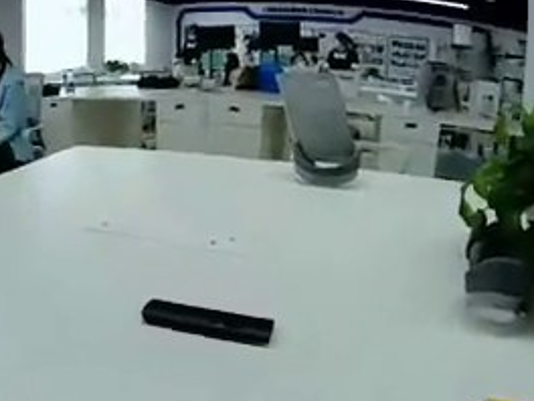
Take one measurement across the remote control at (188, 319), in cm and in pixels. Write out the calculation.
Physical size: about 15.1 cm
Edges: (142, 311), (271, 334)
Size in pixels = sqrt((271 - 142)^2 + (334 - 311)^2) = 131 px
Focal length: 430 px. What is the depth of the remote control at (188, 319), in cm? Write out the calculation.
Depth = focal length * physical size / size in pixels = 430 * 15.1 / 131 = 49.6 cm
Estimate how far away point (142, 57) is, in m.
5.092
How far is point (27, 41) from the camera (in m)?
4.365
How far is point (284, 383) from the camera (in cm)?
38.9
